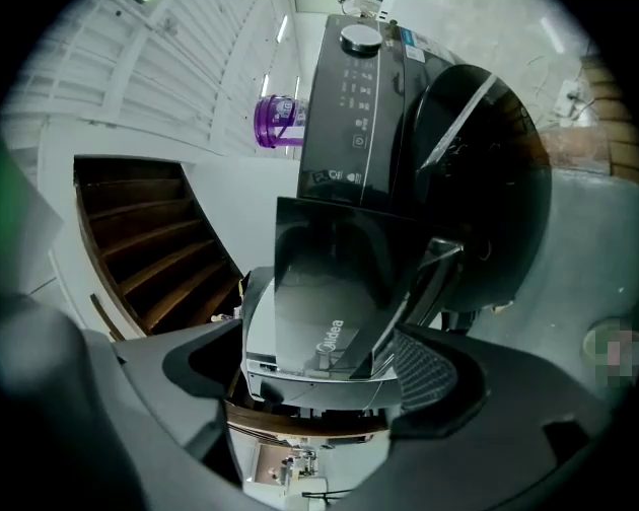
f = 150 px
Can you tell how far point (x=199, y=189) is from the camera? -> roughly 1.459m
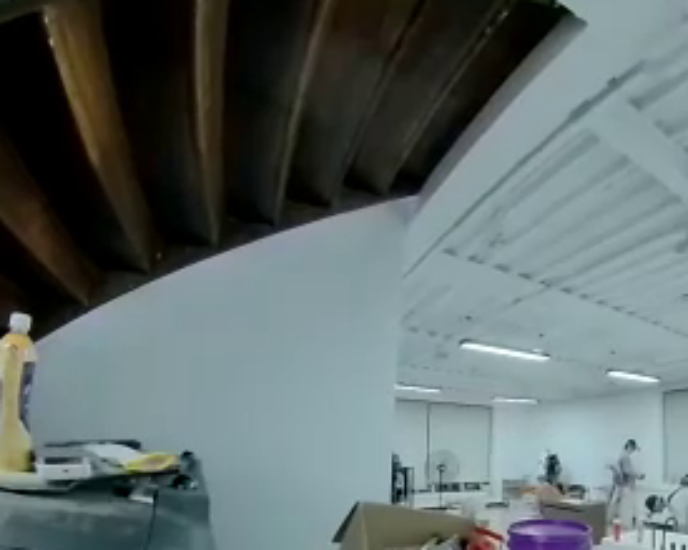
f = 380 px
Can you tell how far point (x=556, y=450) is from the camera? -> roughly 4.422m
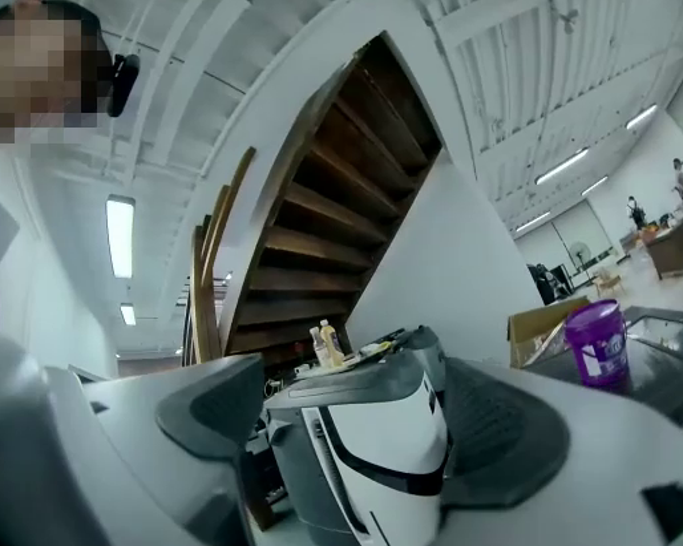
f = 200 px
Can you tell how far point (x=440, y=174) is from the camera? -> roughly 1.672m
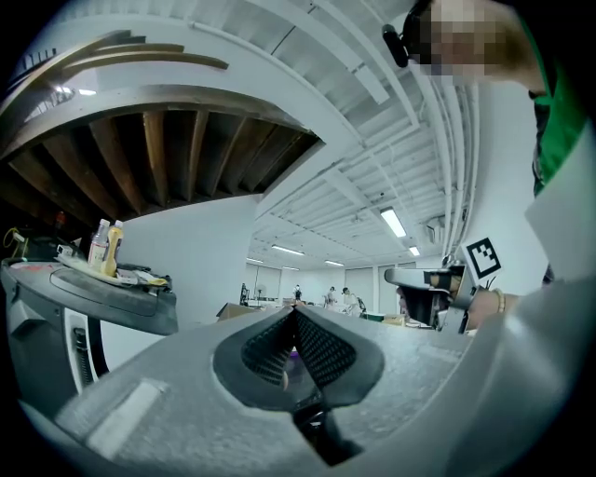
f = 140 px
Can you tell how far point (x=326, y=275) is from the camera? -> roughly 5.452m
